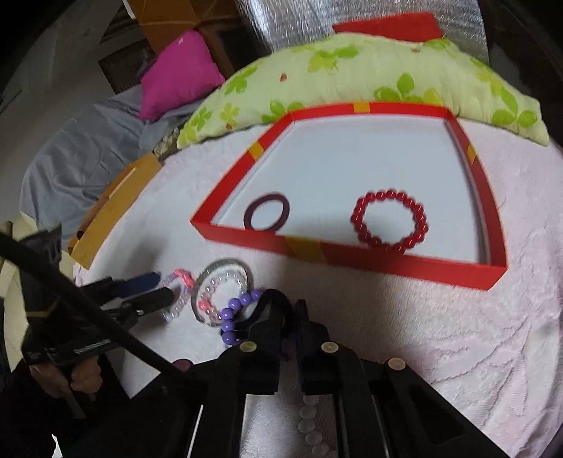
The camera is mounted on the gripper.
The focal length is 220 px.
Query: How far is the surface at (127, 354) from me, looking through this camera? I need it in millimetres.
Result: about 179 mm
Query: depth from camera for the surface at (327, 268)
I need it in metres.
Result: about 0.157 m
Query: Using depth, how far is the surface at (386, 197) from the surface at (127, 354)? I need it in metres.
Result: about 0.318 m
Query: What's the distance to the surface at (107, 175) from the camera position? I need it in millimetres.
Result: about 537 mm
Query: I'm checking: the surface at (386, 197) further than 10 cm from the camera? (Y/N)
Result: Y
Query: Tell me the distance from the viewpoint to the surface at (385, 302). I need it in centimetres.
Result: about 12.7 cm
